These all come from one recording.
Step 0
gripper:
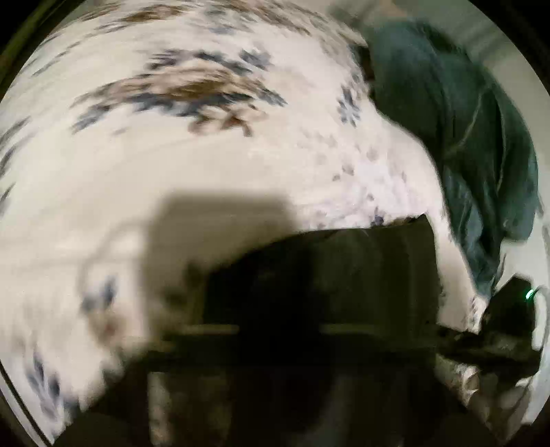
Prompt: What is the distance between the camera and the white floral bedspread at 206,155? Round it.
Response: 16 centimetres

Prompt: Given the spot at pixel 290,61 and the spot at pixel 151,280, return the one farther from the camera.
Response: the spot at pixel 290,61

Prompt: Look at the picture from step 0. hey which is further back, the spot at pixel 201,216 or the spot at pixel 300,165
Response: the spot at pixel 300,165

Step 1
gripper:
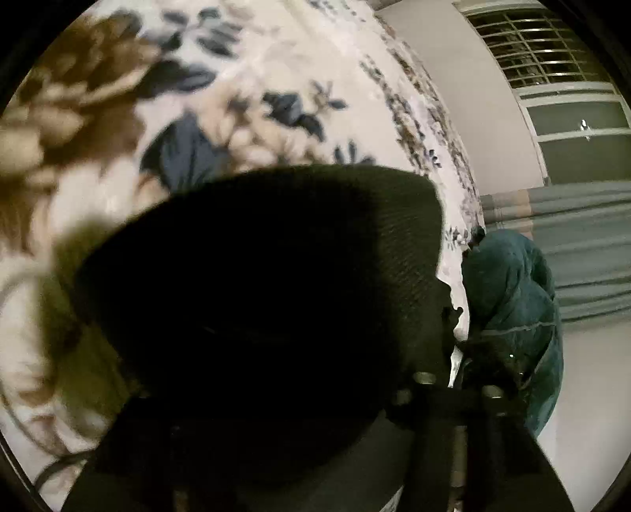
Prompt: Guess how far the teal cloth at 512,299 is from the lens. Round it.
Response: 46 centimetres

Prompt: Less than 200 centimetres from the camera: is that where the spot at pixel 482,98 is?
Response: yes

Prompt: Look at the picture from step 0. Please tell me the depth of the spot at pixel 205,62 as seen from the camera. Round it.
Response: 20 centimetres

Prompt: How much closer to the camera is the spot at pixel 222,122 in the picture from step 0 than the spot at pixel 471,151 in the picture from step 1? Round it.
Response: 88 centimetres

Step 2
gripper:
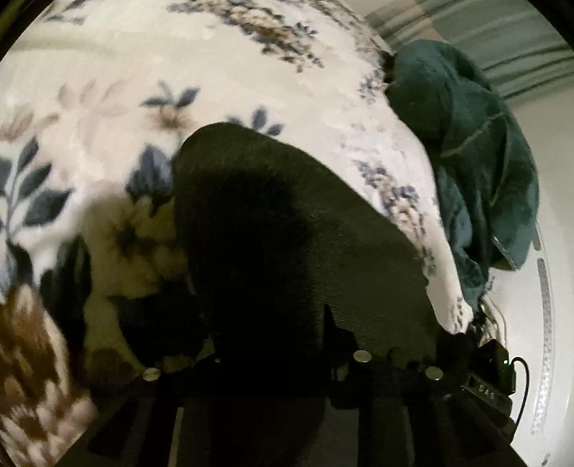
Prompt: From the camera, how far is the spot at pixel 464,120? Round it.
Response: 41 centimetres

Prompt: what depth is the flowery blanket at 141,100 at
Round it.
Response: 13 centimetres

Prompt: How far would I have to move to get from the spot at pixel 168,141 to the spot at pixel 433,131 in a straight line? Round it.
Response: 55 centimetres

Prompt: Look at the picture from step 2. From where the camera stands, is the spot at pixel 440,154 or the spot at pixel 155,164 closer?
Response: the spot at pixel 155,164

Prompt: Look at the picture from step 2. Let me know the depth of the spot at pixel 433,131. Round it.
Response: 44 centimetres

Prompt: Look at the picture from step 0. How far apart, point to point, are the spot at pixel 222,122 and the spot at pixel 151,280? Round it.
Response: 15 centimetres

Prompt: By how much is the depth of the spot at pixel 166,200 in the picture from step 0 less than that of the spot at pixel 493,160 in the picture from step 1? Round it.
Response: 87 centimetres

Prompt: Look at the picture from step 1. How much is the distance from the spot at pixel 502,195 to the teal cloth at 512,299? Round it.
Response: 90 centimetres

